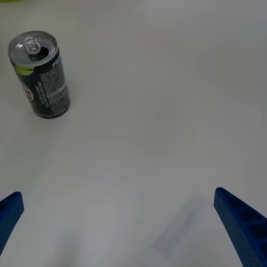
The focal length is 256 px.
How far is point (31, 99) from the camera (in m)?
0.308
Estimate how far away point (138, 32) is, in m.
0.430
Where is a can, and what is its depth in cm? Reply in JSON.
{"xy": [41, 75], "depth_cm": 26.8}
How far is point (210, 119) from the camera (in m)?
0.350
